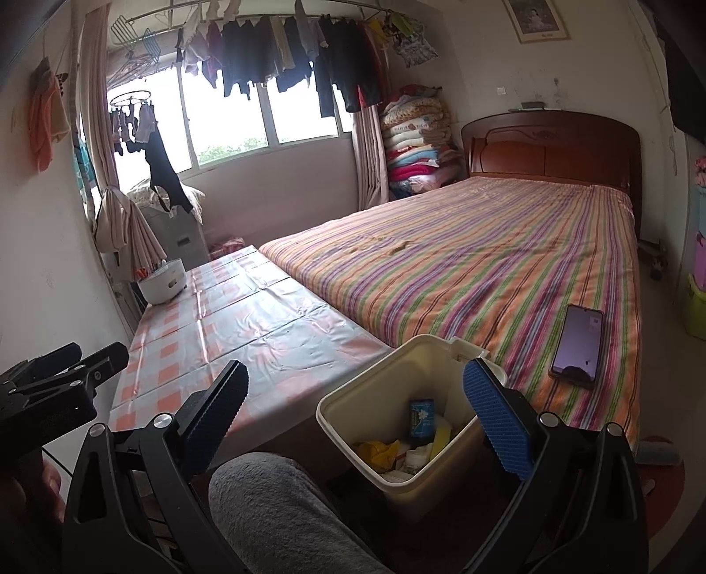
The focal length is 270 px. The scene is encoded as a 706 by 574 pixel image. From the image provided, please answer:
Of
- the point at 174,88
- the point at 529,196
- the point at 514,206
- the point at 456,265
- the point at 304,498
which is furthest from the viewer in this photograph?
the point at 174,88

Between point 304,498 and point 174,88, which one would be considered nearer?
point 304,498

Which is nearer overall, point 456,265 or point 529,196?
point 456,265

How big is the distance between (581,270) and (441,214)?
28.32 inches

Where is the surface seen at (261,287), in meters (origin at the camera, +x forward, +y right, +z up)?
(0.771, -0.276, 0.007)

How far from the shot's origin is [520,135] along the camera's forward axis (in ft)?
5.541

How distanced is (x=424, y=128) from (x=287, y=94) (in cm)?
136.8

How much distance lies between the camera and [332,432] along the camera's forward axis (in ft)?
0.933

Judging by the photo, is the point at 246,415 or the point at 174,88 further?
the point at 174,88

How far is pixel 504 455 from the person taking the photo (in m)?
0.068

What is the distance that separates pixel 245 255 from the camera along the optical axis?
1156 millimetres

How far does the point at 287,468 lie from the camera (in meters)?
0.244

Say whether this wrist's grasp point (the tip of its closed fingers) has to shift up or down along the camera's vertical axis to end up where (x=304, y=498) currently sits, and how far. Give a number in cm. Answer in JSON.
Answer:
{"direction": "down", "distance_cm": 17.7}

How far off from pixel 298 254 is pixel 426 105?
7.078ft

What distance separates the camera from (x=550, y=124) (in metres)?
1.422

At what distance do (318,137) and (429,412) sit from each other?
2727mm

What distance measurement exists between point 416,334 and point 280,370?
249mm

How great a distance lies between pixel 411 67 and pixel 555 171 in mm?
1834

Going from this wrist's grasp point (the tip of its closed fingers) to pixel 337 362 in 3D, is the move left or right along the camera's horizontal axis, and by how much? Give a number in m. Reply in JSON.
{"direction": "left", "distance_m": 0.028}

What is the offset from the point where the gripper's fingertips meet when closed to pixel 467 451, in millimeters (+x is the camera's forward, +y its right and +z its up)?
(134, 133, -158)

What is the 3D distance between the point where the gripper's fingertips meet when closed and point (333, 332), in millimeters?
358

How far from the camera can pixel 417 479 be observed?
0.696 ft

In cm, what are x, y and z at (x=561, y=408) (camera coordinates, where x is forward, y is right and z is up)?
(25.8, 27.5, -15.9)

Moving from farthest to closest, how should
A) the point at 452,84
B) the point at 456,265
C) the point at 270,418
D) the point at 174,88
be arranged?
the point at 452,84 → the point at 174,88 → the point at 456,265 → the point at 270,418

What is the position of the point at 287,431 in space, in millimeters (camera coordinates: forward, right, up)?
(330, -92, -195)

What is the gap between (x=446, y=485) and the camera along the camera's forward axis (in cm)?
27.3

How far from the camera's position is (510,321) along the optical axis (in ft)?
1.284
